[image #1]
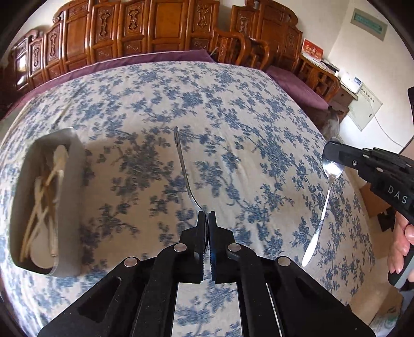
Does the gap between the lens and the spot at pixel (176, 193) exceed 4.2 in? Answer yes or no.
yes
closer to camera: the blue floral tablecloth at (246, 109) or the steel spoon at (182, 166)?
the steel spoon
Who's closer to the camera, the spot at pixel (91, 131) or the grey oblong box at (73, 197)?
the grey oblong box at (73, 197)
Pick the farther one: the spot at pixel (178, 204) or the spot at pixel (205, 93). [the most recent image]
the spot at pixel (205, 93)
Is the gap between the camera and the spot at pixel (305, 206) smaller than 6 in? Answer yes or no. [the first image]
no
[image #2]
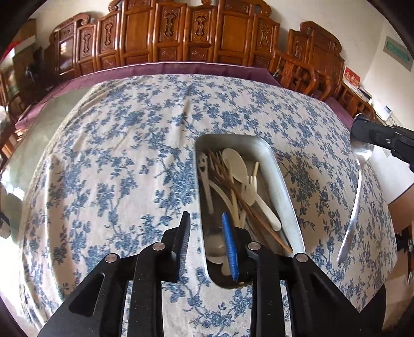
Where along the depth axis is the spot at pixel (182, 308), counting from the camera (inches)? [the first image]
about 5 in
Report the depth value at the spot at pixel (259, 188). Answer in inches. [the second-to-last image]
about 9 in
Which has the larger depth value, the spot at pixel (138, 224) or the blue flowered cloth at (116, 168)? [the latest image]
the blue flowered cloth at (116, 168)
